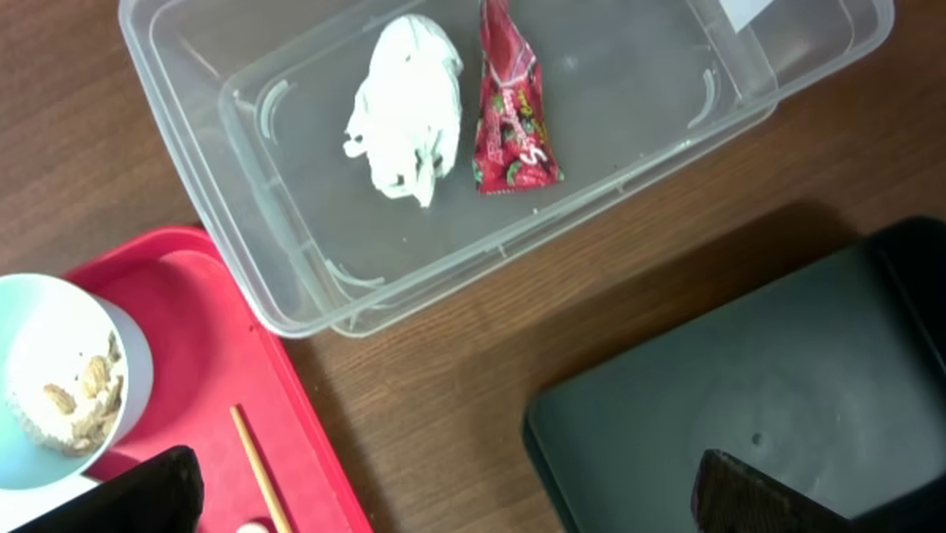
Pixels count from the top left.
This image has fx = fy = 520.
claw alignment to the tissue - left: 0.03 meters / up: 0.04 meters
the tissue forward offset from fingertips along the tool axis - 0.25 meters
